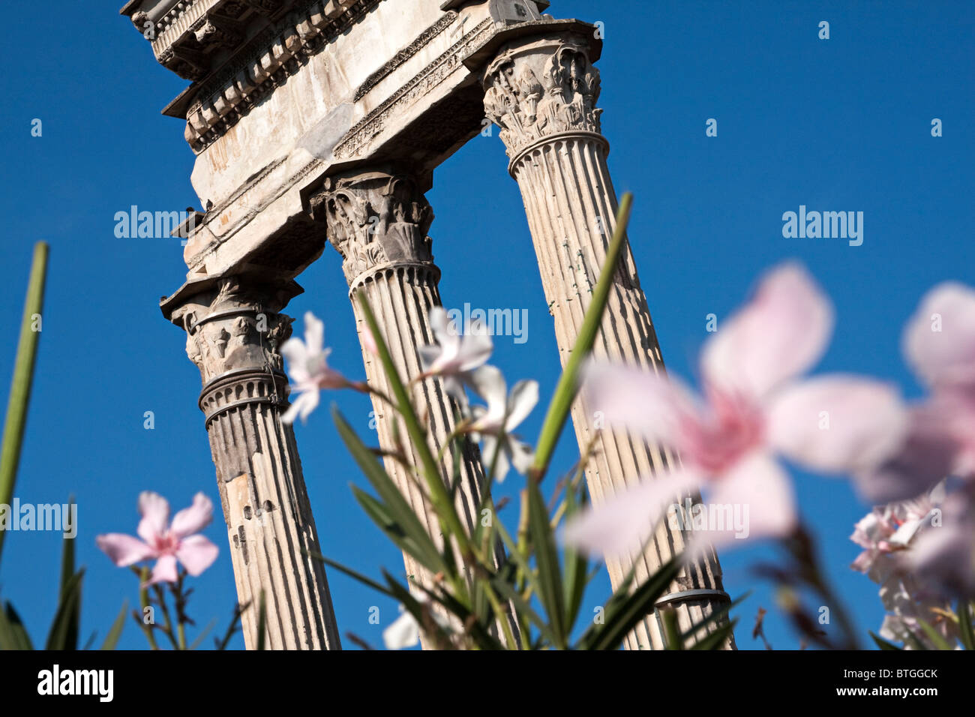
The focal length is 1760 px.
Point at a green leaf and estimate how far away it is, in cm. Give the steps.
Location: (582, 346)
Edges: (535, 475), (631, 194)
Size in pixels = √((631 − 535)² + (475 − 194)²) = 297 px
Physical size ≈ 10.5 cm
Depth = focal length × physical size / size in pixels = 1760 × 10.5 / 297 = 62.2 cm
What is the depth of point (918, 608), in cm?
69.7
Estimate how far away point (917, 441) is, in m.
0.527
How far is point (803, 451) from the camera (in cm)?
52.4
